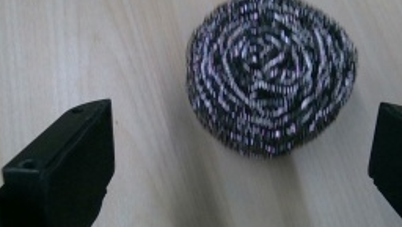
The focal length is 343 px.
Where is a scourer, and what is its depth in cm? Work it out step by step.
Pixel: (272, 71)
Edges: (211, 134), (320, 11)
Span in the image = √((320 − 211)² + (134 − 11)²) = 164 px
Actual span ≈ 5.7 cm
Depth = focal length × actual span ÷ span in the image = 343 × 5.7 ÷ 164 = 11.9 cm
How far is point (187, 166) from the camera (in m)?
0.141
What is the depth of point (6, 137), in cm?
14.5
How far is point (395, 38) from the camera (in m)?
0.155
